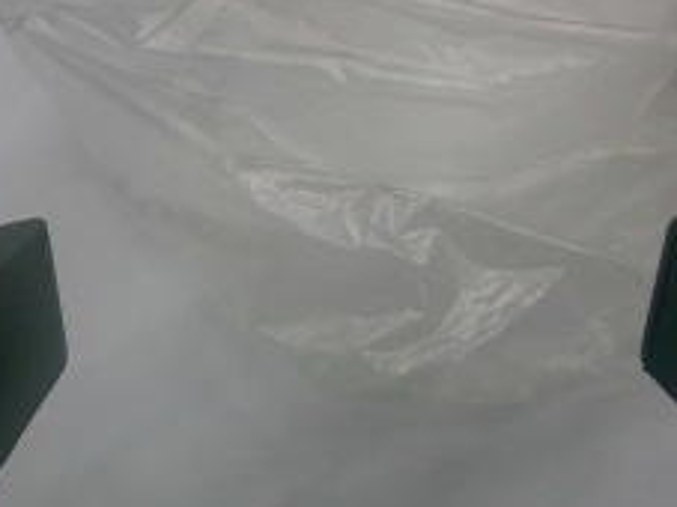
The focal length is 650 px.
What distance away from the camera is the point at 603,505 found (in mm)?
127

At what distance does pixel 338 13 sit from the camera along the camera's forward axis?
128 mm

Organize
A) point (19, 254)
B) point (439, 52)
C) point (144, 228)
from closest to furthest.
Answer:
point (19, 254)
point (439, 52)
point (144, 228)

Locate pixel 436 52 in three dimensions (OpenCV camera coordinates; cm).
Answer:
(1.9, -3.9, 12.7)

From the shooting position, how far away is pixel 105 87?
129 millimetres

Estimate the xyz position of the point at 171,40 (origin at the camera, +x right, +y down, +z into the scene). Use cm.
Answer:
(-3.5, -4.5, 13.5)

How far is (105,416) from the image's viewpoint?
0.138m

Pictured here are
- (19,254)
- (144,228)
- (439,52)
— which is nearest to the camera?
(19,254)

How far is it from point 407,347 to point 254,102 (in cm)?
6.2

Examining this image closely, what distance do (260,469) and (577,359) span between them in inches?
2.56

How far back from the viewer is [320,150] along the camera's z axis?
0.452ft

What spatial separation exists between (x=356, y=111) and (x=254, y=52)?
0.024 metres

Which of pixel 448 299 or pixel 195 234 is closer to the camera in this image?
pixel 448 299

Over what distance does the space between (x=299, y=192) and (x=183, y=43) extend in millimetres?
50

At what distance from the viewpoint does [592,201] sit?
0.151 metres

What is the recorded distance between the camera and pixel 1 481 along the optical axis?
0.128 metres

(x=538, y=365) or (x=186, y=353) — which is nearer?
(x=538, y=365)

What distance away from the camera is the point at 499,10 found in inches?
4.75

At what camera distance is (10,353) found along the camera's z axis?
8.1 centimetres

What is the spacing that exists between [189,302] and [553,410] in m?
0.087

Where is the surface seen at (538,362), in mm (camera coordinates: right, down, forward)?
(33, 18, 110)

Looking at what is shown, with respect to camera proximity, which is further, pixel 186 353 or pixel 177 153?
pixel 186 353

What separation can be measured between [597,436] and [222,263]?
0.085 m
